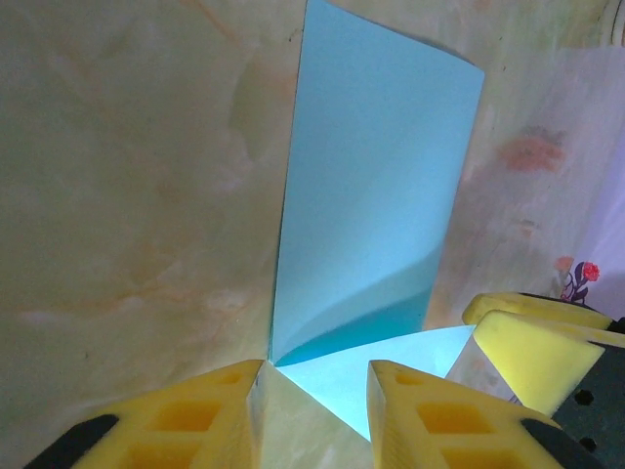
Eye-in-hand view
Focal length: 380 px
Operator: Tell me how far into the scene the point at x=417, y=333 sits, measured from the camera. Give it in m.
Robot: The point at x=417, y=333 sits about 0.192 m away.
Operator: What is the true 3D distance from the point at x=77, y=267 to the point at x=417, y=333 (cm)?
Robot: I get 16.2 cm.
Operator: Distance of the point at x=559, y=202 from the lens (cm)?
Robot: Looks like 37.4 cm.
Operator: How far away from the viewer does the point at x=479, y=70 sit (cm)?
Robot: Close to 16.4 cm.
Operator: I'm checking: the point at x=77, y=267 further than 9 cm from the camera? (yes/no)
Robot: no
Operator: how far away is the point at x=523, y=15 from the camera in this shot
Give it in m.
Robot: Depth: 0.181 m.
